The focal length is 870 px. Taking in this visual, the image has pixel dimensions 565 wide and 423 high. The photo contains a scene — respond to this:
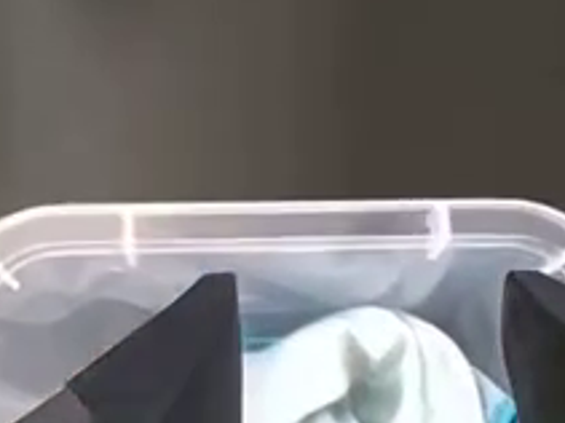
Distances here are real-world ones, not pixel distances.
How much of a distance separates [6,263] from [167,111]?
0.18m

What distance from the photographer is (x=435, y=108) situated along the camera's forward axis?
1.378 feet

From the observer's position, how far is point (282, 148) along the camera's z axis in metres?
0.41

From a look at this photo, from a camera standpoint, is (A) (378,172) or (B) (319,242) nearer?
(B) (319,242)

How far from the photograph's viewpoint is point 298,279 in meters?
0.27

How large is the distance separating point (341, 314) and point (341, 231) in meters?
0.07

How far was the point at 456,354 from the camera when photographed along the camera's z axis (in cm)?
30.0

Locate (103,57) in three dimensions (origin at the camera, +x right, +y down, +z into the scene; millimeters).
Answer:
(-84, -73, 407)

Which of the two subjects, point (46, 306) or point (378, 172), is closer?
point (46, 306)

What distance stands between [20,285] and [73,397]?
0.592 feet

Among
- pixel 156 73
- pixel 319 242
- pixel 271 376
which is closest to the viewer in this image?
pixel 319 242

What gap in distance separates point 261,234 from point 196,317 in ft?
0.50

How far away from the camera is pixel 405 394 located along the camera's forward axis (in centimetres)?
29.0

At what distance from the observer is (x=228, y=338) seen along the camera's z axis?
0.297ft

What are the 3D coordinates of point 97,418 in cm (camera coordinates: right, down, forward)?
(-1.4, 1.6, 6.9)

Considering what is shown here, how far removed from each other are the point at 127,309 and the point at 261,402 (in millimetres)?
52

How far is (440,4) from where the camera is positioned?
0.43 m

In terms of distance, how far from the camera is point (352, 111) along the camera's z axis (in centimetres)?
41.5

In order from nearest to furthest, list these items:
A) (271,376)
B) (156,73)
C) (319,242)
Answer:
(319,242)
(271,376)
(156,73)

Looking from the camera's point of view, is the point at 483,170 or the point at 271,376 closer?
the point at 271,376

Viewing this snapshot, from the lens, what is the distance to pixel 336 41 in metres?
0.42

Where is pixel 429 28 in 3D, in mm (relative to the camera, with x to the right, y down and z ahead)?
(74, -92, 431)
